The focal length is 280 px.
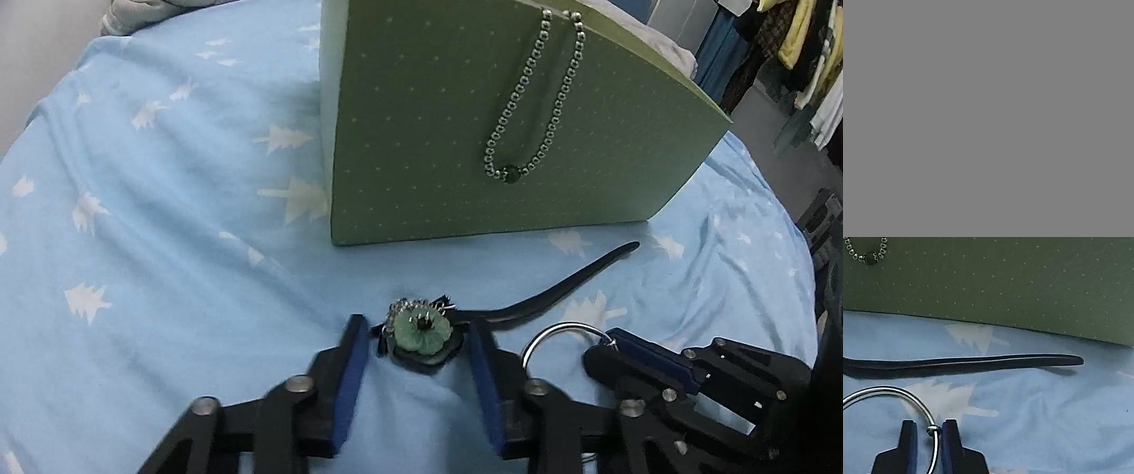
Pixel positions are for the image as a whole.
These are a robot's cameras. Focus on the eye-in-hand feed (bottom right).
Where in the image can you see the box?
(1017, 237)

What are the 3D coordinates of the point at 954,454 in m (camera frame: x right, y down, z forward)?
(-0.011, 0.035, 0.093)

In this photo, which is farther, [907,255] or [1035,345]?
[1035,345]

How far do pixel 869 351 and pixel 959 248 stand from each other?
74mm

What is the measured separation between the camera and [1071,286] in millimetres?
137

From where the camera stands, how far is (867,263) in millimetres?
133

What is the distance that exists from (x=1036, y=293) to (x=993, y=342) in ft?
0.118

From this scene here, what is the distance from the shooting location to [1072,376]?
14.4 cm

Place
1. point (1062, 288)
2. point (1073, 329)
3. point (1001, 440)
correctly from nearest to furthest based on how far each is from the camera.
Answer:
point (1001, 440), point (1062, 288), point (1073, 329)

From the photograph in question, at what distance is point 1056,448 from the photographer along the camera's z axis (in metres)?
0.115

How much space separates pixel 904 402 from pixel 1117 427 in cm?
10.5

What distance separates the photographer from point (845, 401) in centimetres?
11.9

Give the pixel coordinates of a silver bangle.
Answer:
[874,440]

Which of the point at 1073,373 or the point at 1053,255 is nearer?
the point at 1053,255

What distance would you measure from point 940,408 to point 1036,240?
0.089 m

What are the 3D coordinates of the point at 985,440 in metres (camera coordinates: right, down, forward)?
(0.000, 0.036, 0.114)

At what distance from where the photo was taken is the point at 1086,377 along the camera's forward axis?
0.144 meters

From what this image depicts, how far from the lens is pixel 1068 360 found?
0.144 meters

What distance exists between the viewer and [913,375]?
133mm
